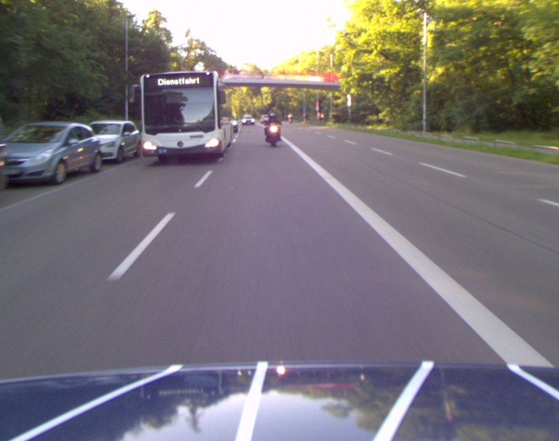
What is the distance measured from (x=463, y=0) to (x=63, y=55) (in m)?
21.7

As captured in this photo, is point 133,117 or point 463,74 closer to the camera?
point 463,74

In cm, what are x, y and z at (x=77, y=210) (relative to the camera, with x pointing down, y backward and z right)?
(-21, -901, -372)

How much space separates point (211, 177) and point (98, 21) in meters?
23.8

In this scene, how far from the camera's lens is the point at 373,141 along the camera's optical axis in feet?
80.2

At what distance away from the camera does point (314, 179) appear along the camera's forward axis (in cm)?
1207

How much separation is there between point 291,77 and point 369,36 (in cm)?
2105

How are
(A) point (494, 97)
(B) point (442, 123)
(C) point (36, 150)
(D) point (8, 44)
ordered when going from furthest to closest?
1. (B) point (442, 123)
2. (A) point (494, 97)
3. (D) point (8, 44)
4. (C) point (36, 150)

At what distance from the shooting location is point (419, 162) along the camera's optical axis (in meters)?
15.1

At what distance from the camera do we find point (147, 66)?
33.3 metres

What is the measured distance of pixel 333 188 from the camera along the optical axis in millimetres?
10601

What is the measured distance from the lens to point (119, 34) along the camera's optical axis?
105ft

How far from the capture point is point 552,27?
717 inches

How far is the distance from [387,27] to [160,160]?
36.8 meters

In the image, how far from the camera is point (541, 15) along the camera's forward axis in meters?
18.4

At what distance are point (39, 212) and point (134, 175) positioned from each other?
5181 mm

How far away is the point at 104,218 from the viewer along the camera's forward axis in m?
8.32

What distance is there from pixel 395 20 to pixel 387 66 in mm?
5182

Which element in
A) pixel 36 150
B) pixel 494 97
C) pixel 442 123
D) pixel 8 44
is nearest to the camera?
pixel 36 150

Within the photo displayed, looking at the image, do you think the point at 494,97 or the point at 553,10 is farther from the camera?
the point at 494,97

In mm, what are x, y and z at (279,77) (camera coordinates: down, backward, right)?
(-19090, -63006, -60)

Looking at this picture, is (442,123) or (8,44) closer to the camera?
(8,44)

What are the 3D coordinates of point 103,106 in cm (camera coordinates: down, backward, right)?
(-739, -3067, -1154)
